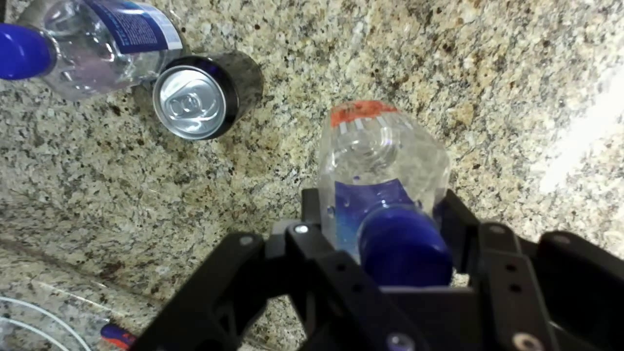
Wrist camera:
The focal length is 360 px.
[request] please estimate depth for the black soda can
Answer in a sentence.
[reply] It's about 0.26 m away.
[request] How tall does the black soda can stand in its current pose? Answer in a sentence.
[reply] It's 0.12 m tall.
